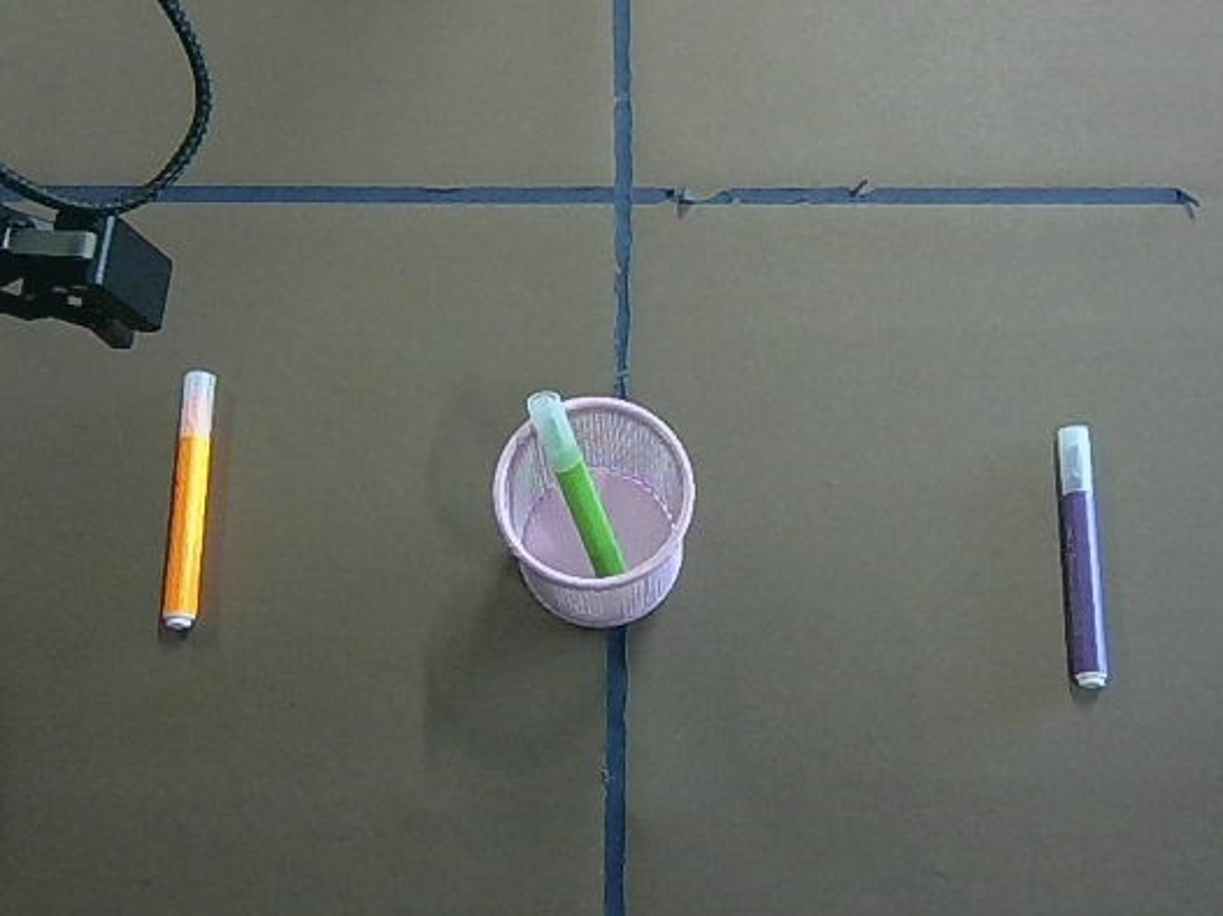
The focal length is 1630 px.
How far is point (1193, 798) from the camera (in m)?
0.79
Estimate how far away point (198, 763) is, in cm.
78.9
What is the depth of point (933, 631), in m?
0.81
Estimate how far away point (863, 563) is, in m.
0.83
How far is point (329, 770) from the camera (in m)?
0.79
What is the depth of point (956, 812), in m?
0.79
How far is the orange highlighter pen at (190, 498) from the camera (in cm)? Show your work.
Actual size ≈ 13.7 cm
Opposite edges: (178, 629), (203, 368)
Size in the image = √((203 − 178)² + (629 − 368)²) = 262 px
Depth = focal length × actual size ÷ size in the image = 1630 × 13.7 ÷ 262 = 85.2 cm
